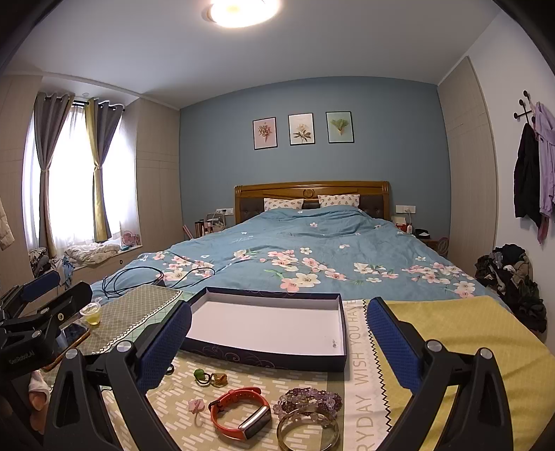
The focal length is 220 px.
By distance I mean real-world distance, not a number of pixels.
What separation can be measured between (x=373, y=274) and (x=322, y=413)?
0.722m

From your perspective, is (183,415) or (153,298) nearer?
(183,415)

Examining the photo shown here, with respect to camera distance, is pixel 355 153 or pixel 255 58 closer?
pixel 255 58

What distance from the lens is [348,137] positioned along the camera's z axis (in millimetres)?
2255

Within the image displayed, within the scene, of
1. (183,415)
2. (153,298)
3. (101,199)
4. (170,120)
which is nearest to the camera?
(183,415)

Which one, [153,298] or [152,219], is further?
[152,219]

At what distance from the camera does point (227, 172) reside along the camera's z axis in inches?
107.24

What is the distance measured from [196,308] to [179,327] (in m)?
0.373

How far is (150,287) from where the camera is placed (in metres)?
0.518

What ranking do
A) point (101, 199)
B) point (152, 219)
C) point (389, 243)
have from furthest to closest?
1. point (152, 219)
2. point (101, 199)
3. point (389, 243)

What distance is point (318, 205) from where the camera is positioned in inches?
89.96

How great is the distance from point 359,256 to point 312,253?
25.1 centimetres

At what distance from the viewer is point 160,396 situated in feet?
0.584

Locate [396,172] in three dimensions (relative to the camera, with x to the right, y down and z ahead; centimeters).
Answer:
(135.3, -63.4, 215.9)

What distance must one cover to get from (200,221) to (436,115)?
3.366 metres

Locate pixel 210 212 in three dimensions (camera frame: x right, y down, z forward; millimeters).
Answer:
(-927, -182, 2876)

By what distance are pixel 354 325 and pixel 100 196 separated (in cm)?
278.9

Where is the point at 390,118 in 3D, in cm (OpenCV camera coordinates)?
(131.6, -128.2, 207.4)

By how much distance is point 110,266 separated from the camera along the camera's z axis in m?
1.758

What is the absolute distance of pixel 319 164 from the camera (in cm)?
239.9

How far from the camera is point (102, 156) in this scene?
74.00 inches

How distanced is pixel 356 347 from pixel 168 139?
323.3 centimetres

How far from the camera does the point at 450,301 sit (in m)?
0.343
